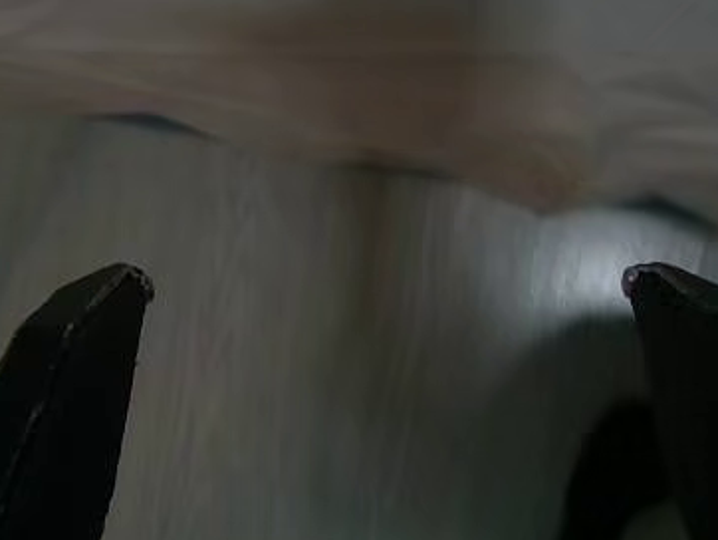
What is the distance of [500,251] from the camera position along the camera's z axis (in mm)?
626

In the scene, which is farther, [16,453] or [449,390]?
[449,390]

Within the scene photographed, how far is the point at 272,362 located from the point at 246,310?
0.158 ft

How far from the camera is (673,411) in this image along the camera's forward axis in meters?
0.10

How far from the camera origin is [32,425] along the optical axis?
7.4 centimetres

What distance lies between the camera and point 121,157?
71.3 centimetres

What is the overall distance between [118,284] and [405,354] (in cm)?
55.3

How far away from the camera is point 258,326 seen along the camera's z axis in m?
0.68

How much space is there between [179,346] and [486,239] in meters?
0.27

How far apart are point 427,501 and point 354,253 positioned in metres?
0.20

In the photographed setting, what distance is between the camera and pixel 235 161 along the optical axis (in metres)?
0.68

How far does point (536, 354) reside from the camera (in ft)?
2.04

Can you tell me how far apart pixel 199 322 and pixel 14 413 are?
0.63 meters

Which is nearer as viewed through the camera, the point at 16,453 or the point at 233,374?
the point at 16,453

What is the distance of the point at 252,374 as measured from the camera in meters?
0.68

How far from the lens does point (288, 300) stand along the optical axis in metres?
0.67

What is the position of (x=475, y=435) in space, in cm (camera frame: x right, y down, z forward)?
(8.8, 12.5, 63.0)

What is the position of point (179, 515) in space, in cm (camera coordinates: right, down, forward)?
(-15.0, 20.4, 68.9)

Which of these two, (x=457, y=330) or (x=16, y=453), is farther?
(x=457, y=330)

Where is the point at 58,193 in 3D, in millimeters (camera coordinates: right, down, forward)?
(-276, -70, 734)

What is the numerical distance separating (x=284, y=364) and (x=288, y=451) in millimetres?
70
